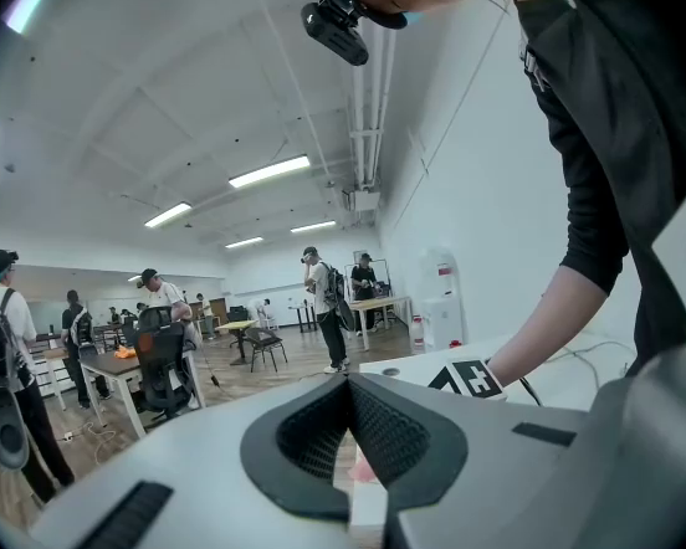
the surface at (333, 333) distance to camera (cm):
240.0
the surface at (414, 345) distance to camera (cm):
249.5
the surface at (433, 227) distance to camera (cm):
195.2
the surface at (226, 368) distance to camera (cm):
271.6
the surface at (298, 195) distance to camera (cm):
427.4
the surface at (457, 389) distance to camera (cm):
15.4
